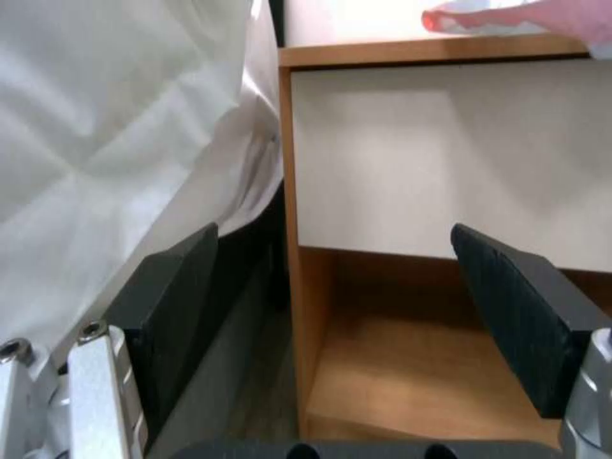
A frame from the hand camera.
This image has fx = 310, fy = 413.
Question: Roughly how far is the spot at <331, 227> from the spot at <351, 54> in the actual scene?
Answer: Roughly 13.7 cm.

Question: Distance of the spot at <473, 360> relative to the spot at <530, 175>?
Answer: Roughly 31.2 cm.

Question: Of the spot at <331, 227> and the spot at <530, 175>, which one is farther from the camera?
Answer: The spot at <331, 227>.

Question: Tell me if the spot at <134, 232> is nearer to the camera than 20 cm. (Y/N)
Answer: Y.

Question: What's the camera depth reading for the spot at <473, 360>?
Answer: Roughly 51.1 cm.

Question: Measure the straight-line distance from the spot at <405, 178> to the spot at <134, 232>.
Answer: Roughly 24.5 cm.

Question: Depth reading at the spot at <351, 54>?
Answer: Roughly 27.3 cm.

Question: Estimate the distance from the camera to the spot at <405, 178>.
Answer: Roughly 31.1 cm.

